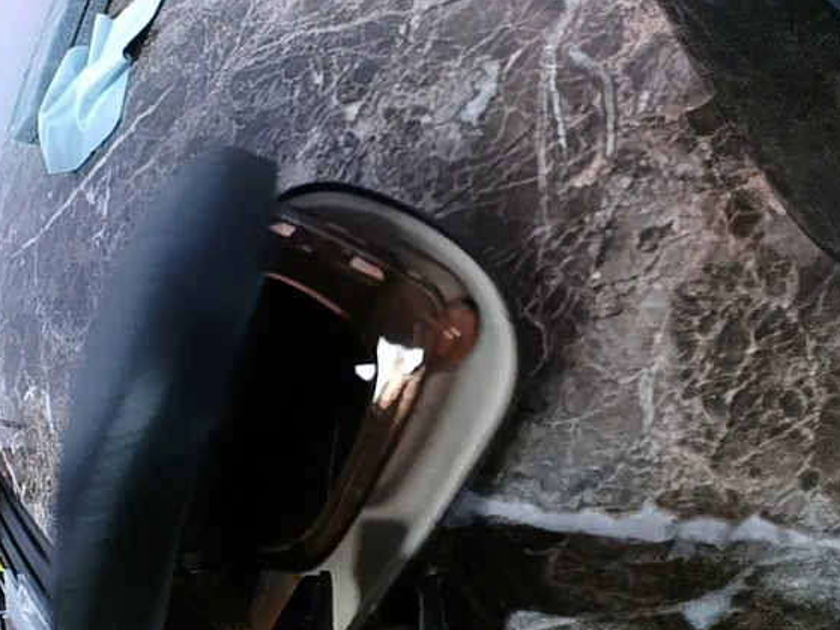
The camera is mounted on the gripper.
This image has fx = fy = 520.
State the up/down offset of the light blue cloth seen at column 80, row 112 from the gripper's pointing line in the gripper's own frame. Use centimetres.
up by 9.8
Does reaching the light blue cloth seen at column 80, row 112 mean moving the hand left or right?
left
